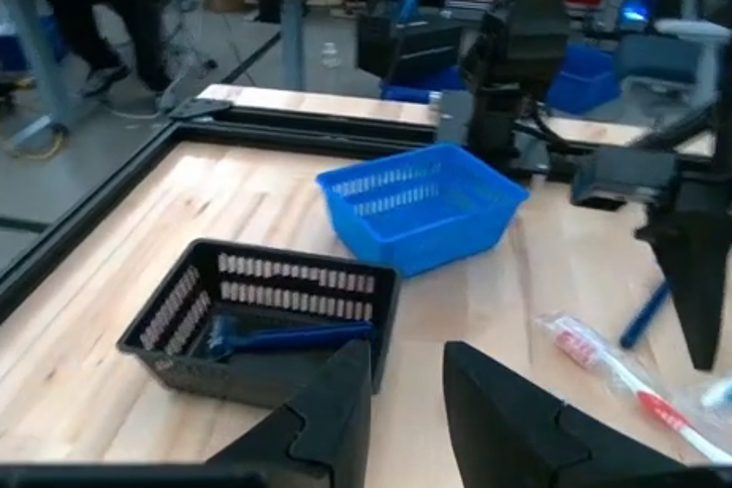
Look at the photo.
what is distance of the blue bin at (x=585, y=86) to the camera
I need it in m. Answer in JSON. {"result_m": 2.643}
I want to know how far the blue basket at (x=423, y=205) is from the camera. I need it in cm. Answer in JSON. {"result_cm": 51.3}
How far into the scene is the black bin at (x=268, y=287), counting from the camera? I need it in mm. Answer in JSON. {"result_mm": 381}
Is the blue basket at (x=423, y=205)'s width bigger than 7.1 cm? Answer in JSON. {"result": true}
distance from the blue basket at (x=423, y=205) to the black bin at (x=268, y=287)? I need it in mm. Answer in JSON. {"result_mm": 202}
